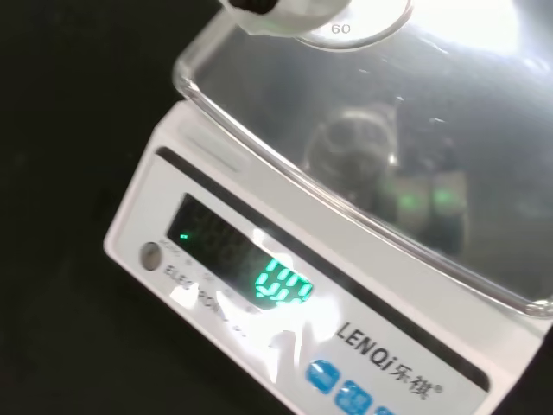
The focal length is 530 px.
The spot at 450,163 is 69 millimeters above the table.
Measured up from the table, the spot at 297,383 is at 26 millimeters.
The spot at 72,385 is 0 millimeters above the table.
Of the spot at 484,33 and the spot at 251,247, the spot at 484,33 is higher.
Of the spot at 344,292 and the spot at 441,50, the spot at 441,50 is higher.
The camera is 269 millimeters above the table.
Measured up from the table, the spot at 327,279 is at 48 millimeters.
